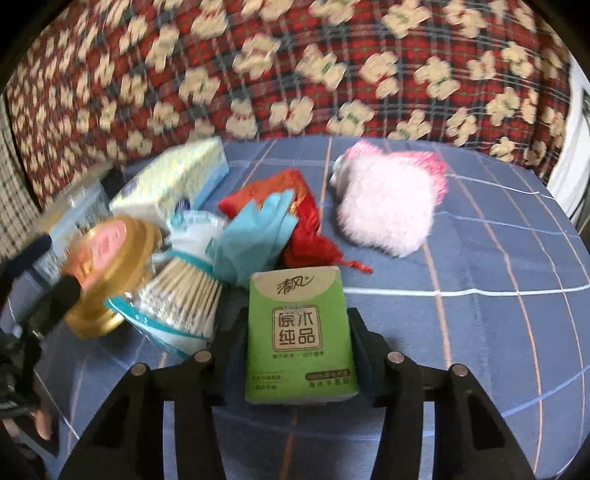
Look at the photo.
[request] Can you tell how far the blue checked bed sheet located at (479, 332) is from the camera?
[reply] 110 mm
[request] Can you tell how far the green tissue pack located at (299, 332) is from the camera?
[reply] 97 mm
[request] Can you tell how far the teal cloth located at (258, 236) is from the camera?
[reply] 141 mm
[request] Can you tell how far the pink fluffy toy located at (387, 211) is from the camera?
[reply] 141 mm
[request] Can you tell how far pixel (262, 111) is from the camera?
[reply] 323 mm
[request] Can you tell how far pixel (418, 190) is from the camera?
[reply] 138 mm
